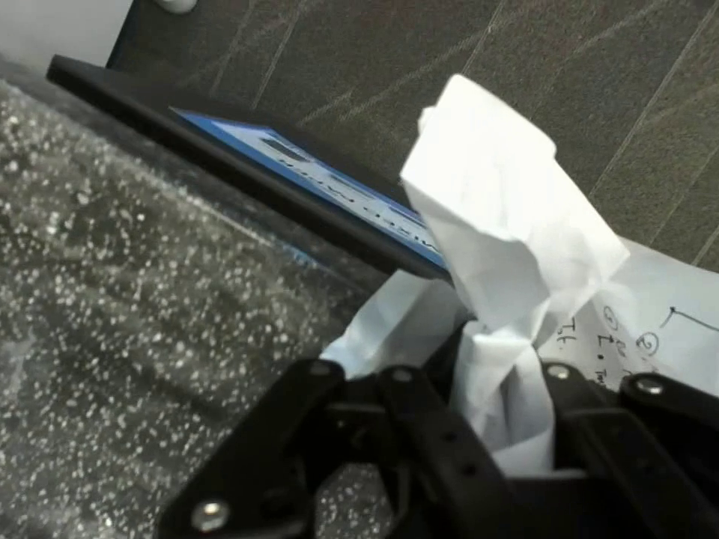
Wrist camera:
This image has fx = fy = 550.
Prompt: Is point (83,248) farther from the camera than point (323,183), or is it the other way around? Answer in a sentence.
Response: Comparing point (83,248) with point (323,183), the object at greater depth is point (323,183).

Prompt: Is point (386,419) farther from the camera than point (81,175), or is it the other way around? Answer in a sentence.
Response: Comparing point (386,419) with point (81,175), the object at greater depth is point (81,175).

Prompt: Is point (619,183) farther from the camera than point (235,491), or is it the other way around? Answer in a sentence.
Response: Comparing point (619,183) with point (235,491), the object at greater depth is point (619,183).

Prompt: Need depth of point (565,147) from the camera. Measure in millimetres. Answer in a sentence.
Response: The camera is separated from point (565,147) by 971 mm.

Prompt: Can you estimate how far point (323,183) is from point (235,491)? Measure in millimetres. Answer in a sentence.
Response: Taking depth into account, point (235,491) and point (323,183) are 373 mm apart.

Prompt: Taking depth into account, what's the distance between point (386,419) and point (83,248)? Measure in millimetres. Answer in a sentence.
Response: The distance separating point (386,419) and point (83,248) is roughly 130 mm.

